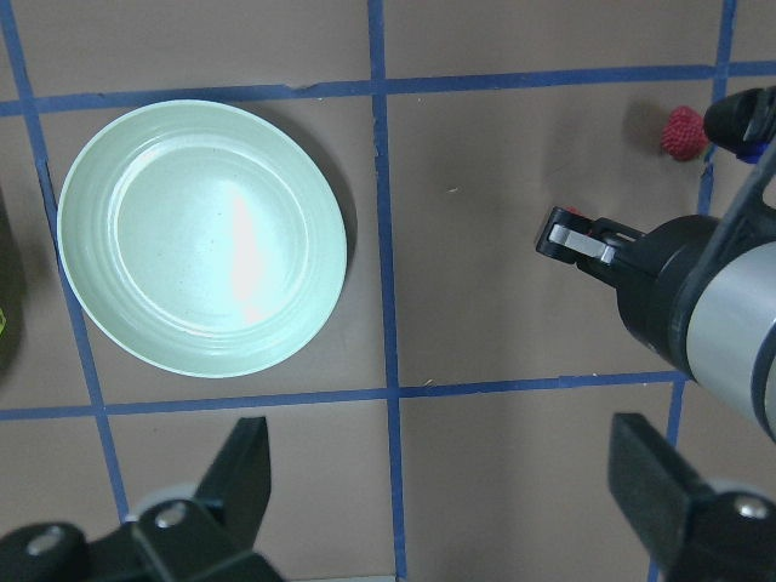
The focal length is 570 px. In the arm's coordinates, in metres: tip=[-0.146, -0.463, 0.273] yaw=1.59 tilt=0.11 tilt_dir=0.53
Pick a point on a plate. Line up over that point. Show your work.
Plate: at (200, 230)
Spot straight below the gripper: (399, 229)
Offset right in the picture ≈ -0.145 m
Offset up in the picture ≈ 0.005 m
Picture right, in the arm's axes = (cos(yaw), sin(yaw)) = (cos(1.59), sin(1.59)) = (-0.019, 1.000)
Picture up, in the arm's axes = (-sin(yaw), cos(yaw)) = (-1.000, -0.019)
Move = offset right × picture right + offset up × picture up = -0.145 × (-0.019, 1.000) + 0.005 × (-1.000, -0.019) = (-0.002, -0.145) m
Goal = tip + move = (-0.146, -0.463) + (-0.002, -0.145) = (-0.148, -0.608) m
Distance to move = √((-0.002)² + (-0.145)²) = 0.145 m
Lined up already (within 0.02 m)? 0.145 ≥ 0.02, so no
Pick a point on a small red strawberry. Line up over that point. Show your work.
Small red strawberry: at (683, 138)
Spot straight below the gripper: (399, 229)
Offset right in the picture ≈ 0.192 m
Offset up in the picture ≈ 0.062 m
Picture right, in the arm's axes = (cos(yaw), sin(yaw)) = (cos(1.59), sin(1.59)) = (-0.019, 1.000)
Picture up, in the arm's axes = (-sin(yaw), cos(yaw)) = (-1.000, -0.019)
Move = offset right × picture right + offset up × picture up = 0.192 × (-0.019, 1.000) + 0.062 × (-1.000, -0.019) = (-0.066, 0.191) m
Goal = tip + move = (-0.146, -0.463) + (-0.066, 0.191) = (-0.212, -0.272) m
Distance to move = √((-0.066)² + 0.191²) = 0.202 m
Lined up already (within 0.02 m)? 0.202 ≥ 0.02, so no
